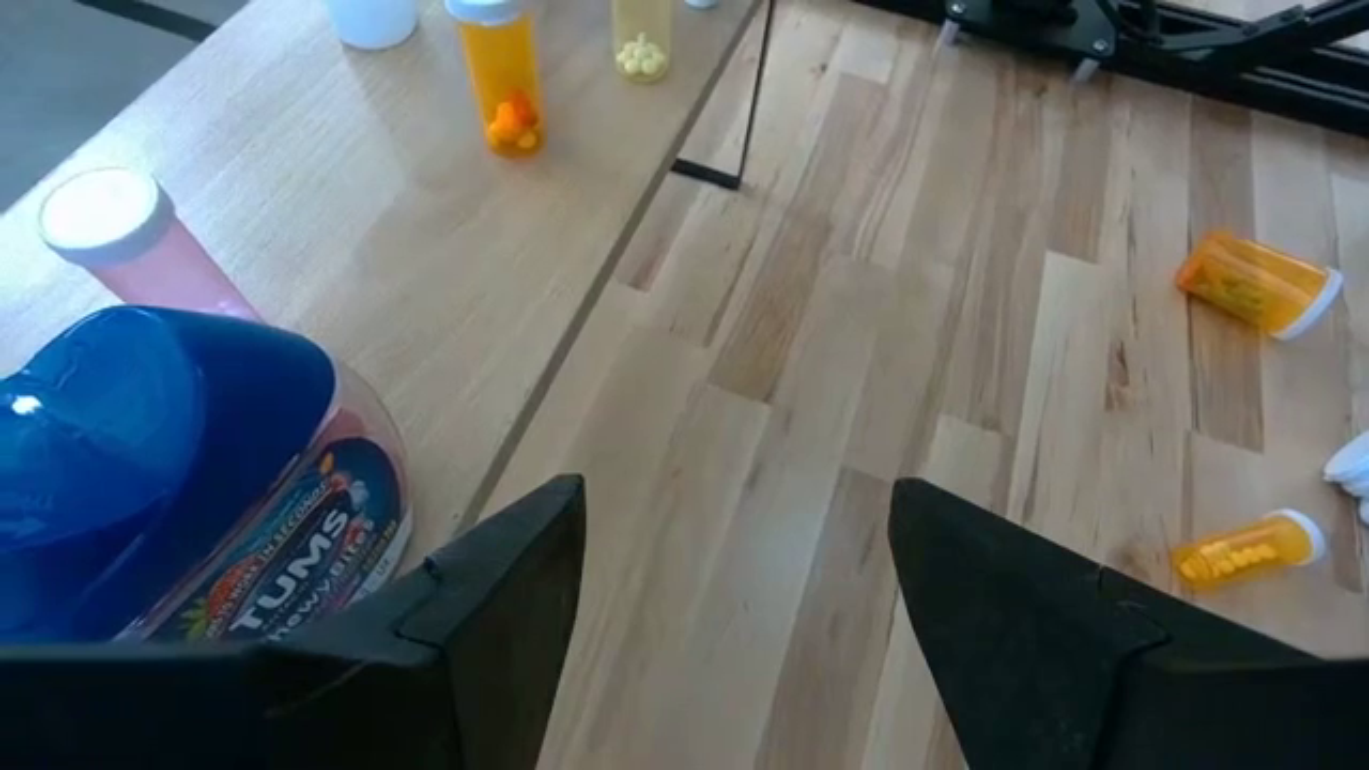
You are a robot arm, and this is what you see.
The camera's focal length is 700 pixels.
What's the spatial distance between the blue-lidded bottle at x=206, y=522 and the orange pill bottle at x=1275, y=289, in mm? 512 millimeters
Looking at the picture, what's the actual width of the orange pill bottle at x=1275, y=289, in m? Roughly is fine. 0.04 meters
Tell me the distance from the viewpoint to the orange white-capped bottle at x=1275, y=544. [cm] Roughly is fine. 33 centimeters
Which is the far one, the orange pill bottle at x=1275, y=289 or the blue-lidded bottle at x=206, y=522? the orange pill bottle
